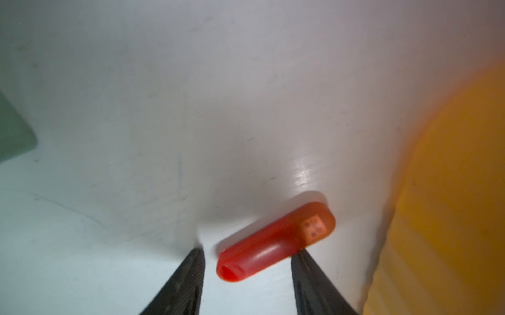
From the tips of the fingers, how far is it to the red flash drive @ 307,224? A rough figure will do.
0.04 m
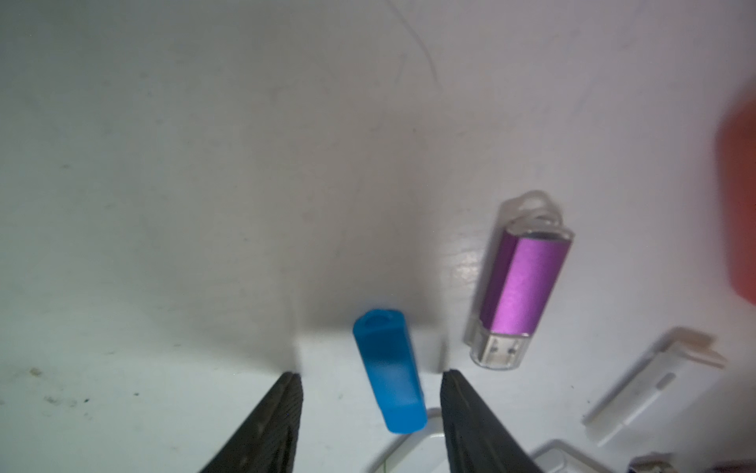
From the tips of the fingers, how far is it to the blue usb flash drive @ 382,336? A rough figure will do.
0.02 m
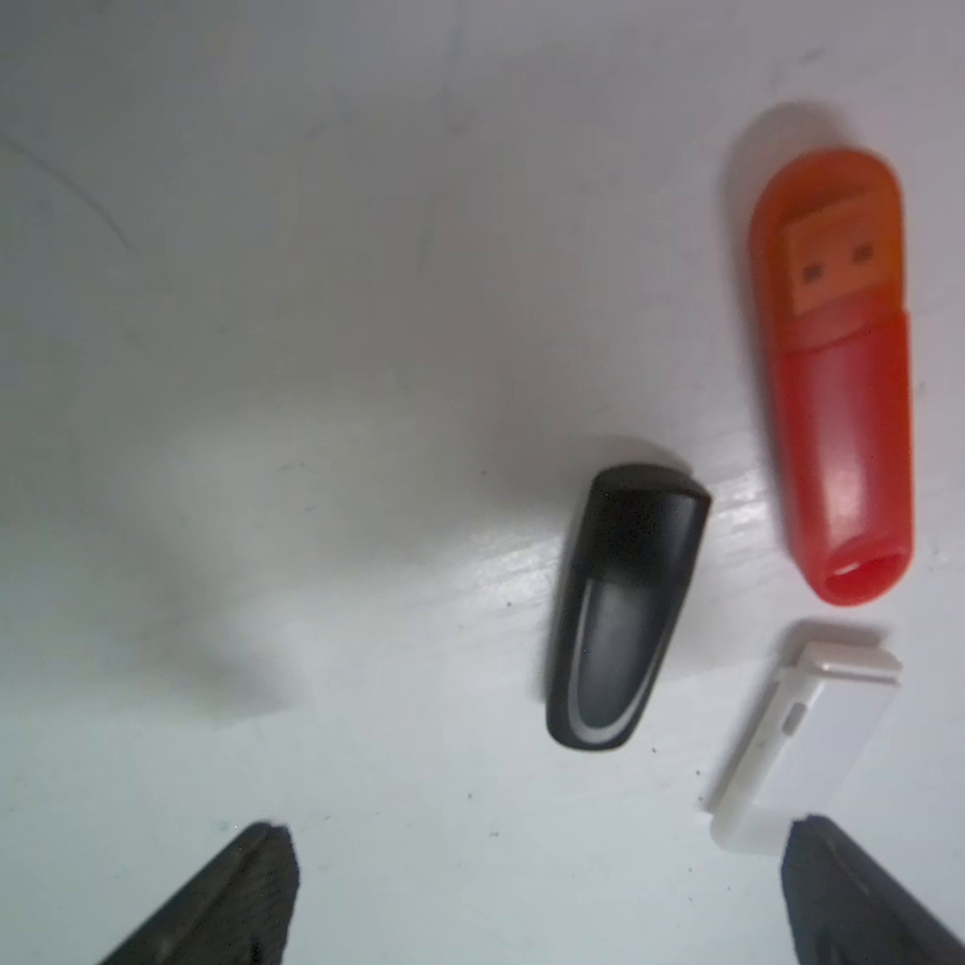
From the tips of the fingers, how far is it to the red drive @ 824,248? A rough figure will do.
0.09 m
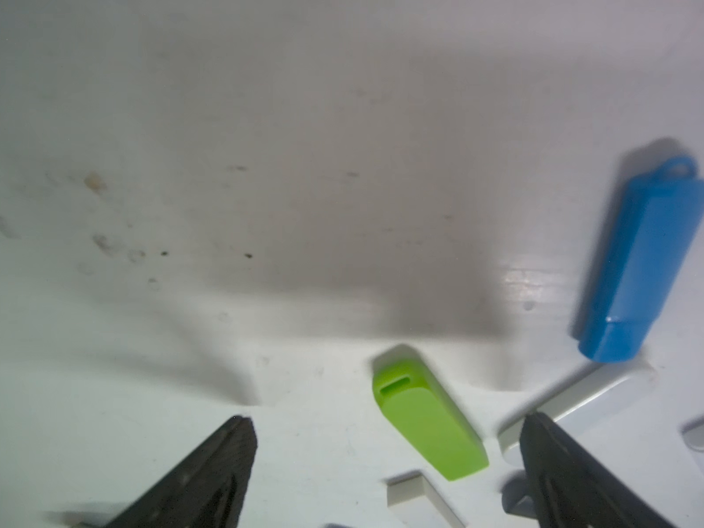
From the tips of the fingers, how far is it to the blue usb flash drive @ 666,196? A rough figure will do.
0.09 m
